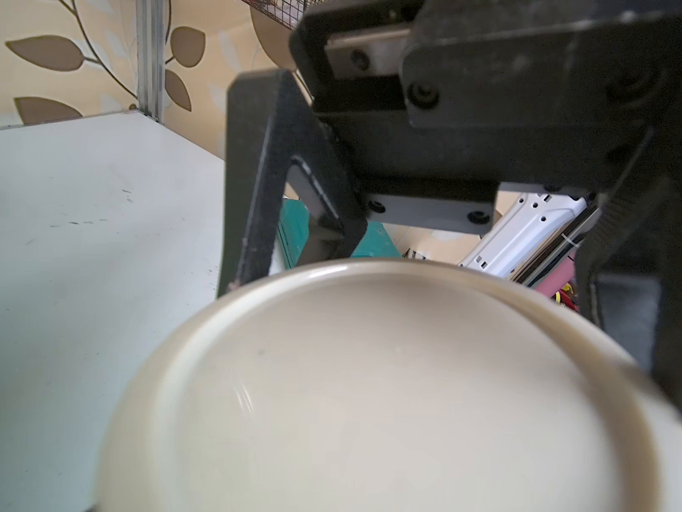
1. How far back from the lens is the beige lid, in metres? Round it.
0.05 m.
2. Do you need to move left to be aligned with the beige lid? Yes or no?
No.
